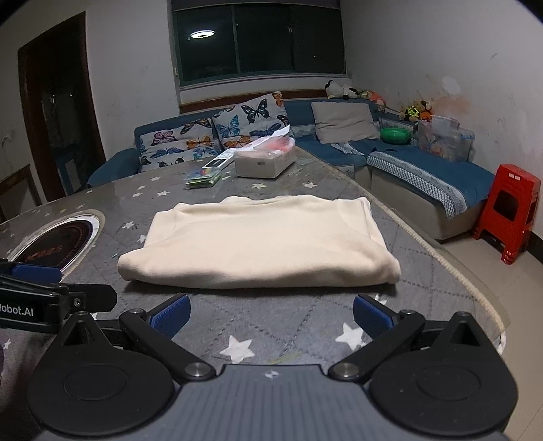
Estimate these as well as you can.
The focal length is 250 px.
Prompt: Is point column 376, row 148 nearer the camera than point column 307, row 318, or is it the reverse?
A) point column 307, row 318
B) point column 376, row 148
Response: A

Prompt: Tell me the distance from the camera to point column 89, row 97.
A) 157 centimetres
B) 92 centimetres
Response: A

Prompt: distance from camera to point column 184, row 233?
A) 14 centimetres
B) 6 centimetres
C) 28 centimetres
D) 59 centimetres
Response: C

